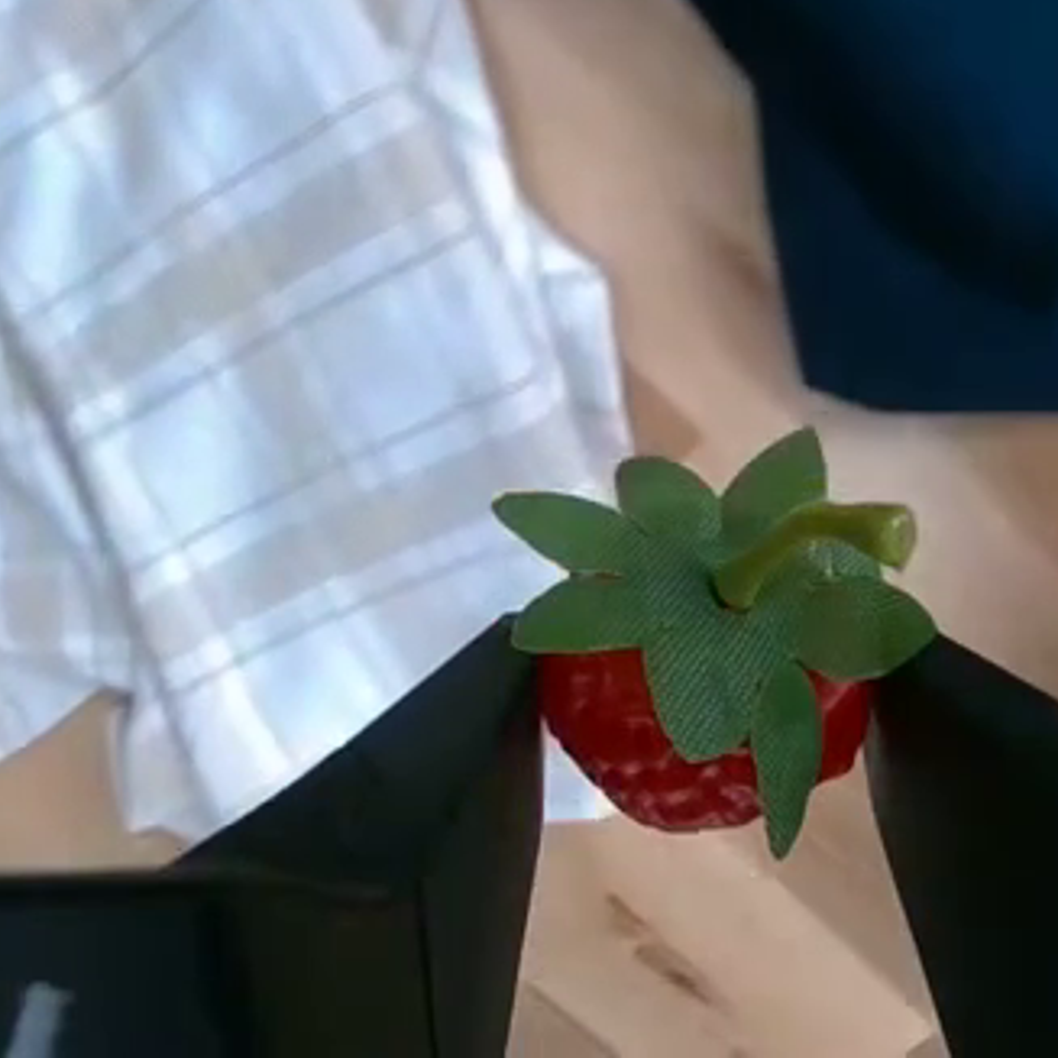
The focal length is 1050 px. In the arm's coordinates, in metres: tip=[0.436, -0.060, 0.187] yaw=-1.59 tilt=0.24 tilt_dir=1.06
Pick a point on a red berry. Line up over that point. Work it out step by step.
Red berry: pixel (674, 742)
Going straight down, the gripper lands at: (718, 652)
Error right in the picture ≈ -0.001 m
Error up in the picture ≈ 0.000 m
Picture right, in the arm's axes = (cos(yaw), sin(yaw)) = (cos(-1.59), sin(-1.59)) = (-0.019, -1.000)
Picture up, in the arm's axes = (-sin(yaw), cos(yaw)) = (1.000, -0.019)
Move = error right × picture right + error up × picture up = -0.001 × (-0.019, -1.000) + 0.000 × (1.000, -0.019) = (0.000, 0.001) m
New position = tip + move = (0.436, -0.060) + (0.000, 0.001) = (0.436, -0.059) m
Distance to move = √(0.000² + 0.001²) = 0.001 m
Lined up already (within 0.02 m)? 0.001 < 0.02, so yes
